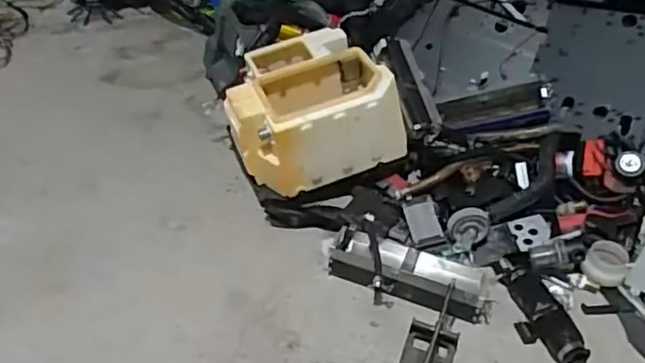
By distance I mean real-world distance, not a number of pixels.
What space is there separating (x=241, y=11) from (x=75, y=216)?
80.5 cm

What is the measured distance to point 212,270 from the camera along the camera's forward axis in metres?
1.34

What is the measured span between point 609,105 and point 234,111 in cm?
98.0

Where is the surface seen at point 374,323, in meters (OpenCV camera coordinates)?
(0.107, 0.293, 1.254)

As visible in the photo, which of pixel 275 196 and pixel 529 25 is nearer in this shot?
pixel 275 196

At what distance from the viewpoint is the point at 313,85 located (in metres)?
1.61

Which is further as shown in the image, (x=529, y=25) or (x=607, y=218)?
(x=529, y=25)

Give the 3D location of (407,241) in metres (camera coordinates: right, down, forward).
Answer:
(0.203, 0.144, 1.456)

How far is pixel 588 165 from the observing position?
1.51m

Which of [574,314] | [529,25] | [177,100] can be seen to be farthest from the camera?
[177,100]

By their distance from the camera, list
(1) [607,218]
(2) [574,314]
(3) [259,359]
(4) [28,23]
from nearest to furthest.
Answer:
(3) [259,359] < (2) [574,314] < (1) [607,218] < (4) [28,23]

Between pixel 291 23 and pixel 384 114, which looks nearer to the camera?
pixel 384 114

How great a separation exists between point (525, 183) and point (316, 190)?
1.835ft

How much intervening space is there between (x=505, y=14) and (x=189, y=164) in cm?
101.0

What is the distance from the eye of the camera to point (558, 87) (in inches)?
65.88

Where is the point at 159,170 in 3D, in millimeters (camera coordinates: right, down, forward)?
(-443, -29, 1655)

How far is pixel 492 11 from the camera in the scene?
1.78 m

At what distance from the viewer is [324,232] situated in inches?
58.41

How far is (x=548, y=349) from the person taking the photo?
48.38 inches

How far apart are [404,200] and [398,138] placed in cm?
15.9

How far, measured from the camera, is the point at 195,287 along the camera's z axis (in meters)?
1.29

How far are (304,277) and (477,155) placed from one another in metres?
0.59

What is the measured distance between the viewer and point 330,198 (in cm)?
156.4
